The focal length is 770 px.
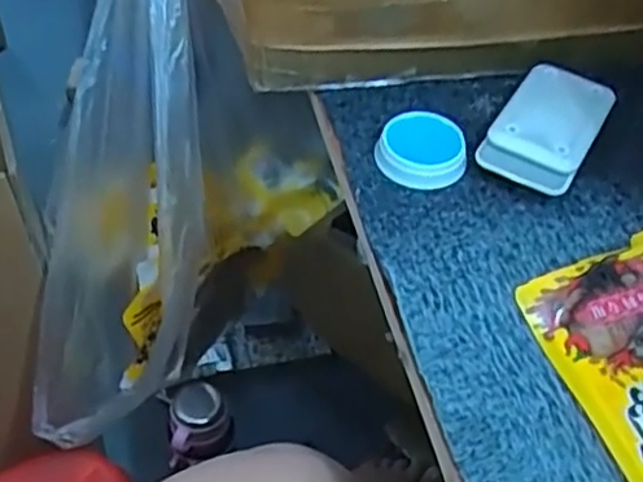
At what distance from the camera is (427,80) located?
0.574 meters

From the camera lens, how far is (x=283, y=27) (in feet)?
1.720

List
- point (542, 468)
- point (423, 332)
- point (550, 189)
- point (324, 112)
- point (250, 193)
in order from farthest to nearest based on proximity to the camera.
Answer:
point (250, 193)
point (324, 112)
point (550, 189)
point (423, 332)
point (542, 468)

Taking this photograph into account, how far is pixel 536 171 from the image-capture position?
50.3cm

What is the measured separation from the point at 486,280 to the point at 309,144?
561 millimetres

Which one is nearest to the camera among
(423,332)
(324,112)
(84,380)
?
(423,332)

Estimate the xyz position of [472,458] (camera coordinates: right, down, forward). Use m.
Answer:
(0.077, 0.111, 0.391)

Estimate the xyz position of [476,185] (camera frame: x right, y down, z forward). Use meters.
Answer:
(0.104, -0.037, 0.515)

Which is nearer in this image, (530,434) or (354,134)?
(530,434)

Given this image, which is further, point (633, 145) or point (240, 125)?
point (240, 125)

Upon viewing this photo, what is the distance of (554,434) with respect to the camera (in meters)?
0.404

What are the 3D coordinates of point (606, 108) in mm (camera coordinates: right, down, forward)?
(203, -95, 545)

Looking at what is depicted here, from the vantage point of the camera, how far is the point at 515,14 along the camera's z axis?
21.10 inches

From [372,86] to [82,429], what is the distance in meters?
0.455

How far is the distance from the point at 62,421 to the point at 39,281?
0.468 ft

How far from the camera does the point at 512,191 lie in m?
0.515

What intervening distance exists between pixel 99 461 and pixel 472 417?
65.2cm

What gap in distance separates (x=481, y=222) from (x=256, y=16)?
0.206 m

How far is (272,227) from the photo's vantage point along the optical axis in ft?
2.901

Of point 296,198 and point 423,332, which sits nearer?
point 423,332

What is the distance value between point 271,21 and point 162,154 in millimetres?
166

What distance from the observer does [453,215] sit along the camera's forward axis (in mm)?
498

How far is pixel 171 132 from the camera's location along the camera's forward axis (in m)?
0.628
